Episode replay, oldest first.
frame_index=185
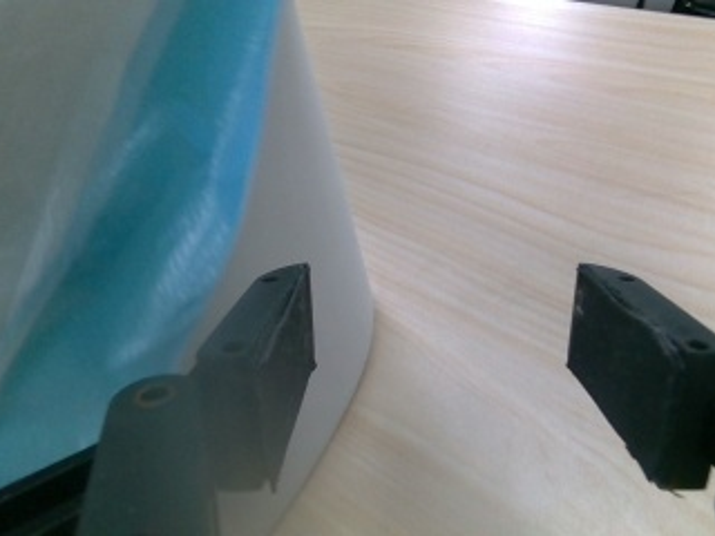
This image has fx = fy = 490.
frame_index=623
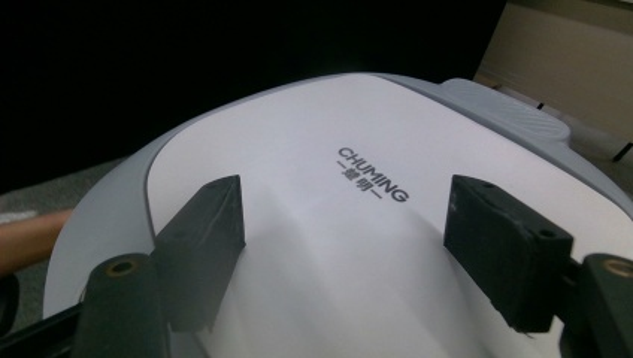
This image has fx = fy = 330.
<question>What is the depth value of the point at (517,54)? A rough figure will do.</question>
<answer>It's 143 centimeters away.</answer>
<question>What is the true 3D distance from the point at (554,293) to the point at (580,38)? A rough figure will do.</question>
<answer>My estimate is 161 centimeters.</answer>
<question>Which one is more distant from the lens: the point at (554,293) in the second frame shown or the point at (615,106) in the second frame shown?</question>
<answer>The point at (615,106) in the second frame shown is the farther one.</answer>
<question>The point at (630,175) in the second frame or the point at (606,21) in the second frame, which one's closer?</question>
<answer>The point at (606,21) in the second frame is in front.</answer>
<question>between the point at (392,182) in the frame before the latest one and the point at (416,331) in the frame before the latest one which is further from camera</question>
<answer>That would be the point at (392,182) in the frame before the latest one.</answer>
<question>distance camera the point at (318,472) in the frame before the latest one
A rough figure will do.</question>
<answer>Maybe 20 centimeters.</answer>
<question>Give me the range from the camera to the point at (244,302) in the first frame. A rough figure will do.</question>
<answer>Approximately 9 centimeters.</answer>
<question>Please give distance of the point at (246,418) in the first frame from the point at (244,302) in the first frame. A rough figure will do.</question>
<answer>roughly 2 centimeters</answer>
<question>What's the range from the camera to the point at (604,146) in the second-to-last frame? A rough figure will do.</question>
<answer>28 centimeters from the camera.</answer>
